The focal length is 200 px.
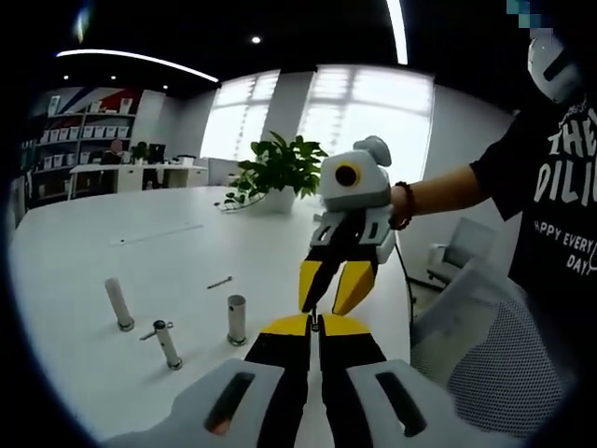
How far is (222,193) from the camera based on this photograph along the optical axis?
3.459ft

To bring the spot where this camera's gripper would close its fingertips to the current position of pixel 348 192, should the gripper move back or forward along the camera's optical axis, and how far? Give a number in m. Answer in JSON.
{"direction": "forward", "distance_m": 0.091}

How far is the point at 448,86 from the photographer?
1670 mm

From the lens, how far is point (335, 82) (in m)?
2.353

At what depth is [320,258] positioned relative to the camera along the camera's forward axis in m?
0.176

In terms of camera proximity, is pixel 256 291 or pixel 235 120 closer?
pixel 256 291

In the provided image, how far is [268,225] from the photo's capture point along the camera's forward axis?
2.210 feet

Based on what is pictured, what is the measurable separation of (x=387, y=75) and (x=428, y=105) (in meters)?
0.728

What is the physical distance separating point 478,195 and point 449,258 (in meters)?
1.989

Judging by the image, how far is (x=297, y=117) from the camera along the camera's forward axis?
261.5 centimetres

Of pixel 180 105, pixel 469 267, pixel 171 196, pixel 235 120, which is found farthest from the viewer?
pixel 180 105

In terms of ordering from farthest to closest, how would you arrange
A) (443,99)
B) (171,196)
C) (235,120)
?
(235,120) → (443,99) → (171,196)

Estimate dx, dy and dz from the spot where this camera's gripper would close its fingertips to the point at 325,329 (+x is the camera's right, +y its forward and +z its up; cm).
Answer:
(0.4, -2.7, 0.8)

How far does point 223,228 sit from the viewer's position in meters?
0.544

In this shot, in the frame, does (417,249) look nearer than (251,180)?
No

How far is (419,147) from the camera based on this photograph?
2.054m

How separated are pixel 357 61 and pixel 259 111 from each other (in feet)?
6.186

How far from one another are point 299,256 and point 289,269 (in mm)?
81

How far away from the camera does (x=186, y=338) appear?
0.567 ft

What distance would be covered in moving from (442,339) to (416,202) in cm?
22.2

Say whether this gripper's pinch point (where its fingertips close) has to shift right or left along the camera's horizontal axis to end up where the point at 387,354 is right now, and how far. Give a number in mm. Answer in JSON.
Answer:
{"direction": "right", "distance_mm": 104}

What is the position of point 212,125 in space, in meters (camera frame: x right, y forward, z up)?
(-2.198, 3.591, 2.265)

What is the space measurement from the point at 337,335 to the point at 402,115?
274.9 centimetres

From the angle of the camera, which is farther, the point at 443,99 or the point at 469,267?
the point at 443,99

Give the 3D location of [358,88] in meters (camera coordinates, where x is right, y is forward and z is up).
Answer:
(0.675, 2.232, 1.961)

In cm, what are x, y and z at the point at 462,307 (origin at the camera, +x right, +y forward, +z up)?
(22.6, 21.3, -12.0)

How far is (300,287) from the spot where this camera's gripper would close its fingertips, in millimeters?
43
